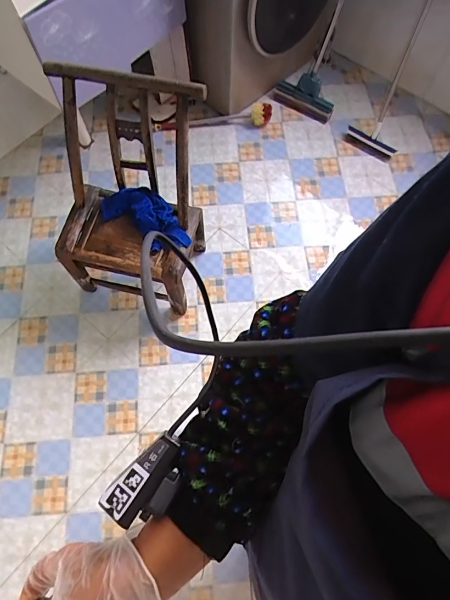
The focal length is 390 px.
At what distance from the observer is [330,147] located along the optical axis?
5.448ft

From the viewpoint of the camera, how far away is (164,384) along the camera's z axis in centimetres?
129.1

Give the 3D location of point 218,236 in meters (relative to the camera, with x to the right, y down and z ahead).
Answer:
(-0.026, -0.241, 1.476)

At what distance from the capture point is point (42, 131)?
64.22 inches

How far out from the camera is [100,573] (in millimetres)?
281

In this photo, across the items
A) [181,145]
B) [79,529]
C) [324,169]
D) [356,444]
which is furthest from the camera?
[324,169]

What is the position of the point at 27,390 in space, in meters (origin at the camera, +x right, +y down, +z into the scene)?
(-0.650, 0.299, 1.279)

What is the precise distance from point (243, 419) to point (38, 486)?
1.147m

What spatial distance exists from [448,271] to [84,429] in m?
1.285

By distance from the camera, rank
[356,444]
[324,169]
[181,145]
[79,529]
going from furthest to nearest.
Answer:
1. [324,169]
2. [79,529]
3. [181,145]
4. [356,444]

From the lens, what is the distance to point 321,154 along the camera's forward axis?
1686 millimetres

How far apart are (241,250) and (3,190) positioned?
1010 millimetres

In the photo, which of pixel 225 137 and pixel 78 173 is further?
pixel 225 137

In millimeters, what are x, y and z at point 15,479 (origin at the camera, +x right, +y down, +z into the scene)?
(-636, 543, 1177)

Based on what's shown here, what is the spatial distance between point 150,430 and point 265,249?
0.759m

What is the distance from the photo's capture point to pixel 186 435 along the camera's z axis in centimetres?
33.6

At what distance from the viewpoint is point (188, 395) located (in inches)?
49.74

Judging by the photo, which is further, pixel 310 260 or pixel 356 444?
pixel 310 260

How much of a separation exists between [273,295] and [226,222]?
34.2 centimetres

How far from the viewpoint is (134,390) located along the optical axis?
1.278 meters

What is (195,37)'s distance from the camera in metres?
1.528

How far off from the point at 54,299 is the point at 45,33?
31.53 inches

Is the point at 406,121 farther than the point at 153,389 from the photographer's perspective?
Yes
